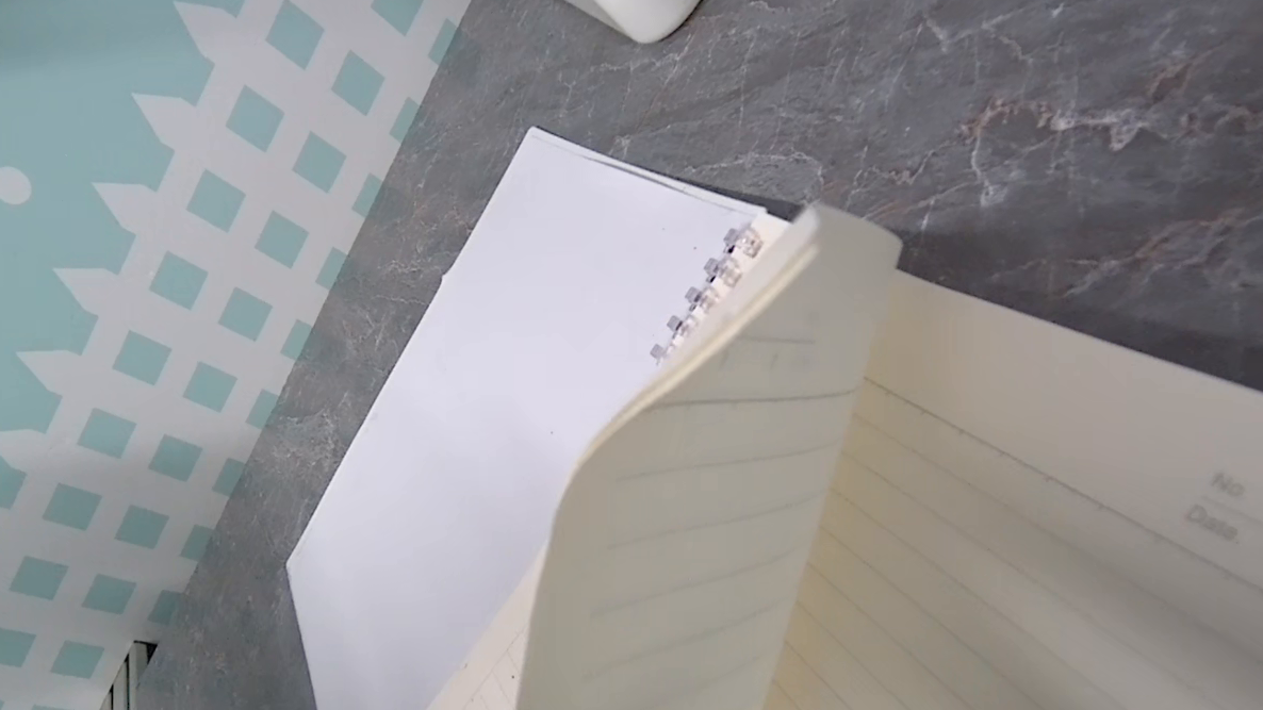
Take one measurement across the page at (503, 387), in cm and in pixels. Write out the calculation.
True span ≈ 26.3 cm
Edge pixels: (312, 680), (645, 172)
Span in pixels = √((645 - 312)² + (680 - 172)²) = 607 px
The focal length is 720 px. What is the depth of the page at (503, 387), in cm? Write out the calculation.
Distance = focal length · true span / span in pixels = 720 · 26.3 / 607 = 31.2 cm
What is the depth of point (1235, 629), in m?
0.117
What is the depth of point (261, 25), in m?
0.482
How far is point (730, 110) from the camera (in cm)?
25.5
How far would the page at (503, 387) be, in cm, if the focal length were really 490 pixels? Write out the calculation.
Distance = focal length · true span / span in pixels = 490 · 26.3 / 607 = 21.2 cm
